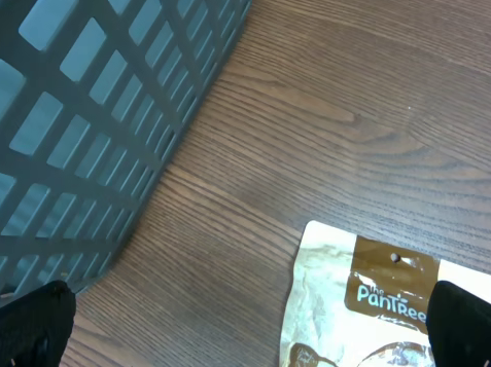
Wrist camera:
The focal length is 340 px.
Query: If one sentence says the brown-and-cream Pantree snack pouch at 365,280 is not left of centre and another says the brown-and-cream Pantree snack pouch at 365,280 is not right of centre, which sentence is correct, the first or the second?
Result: The first
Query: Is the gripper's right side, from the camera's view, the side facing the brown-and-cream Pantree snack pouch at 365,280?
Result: Yes
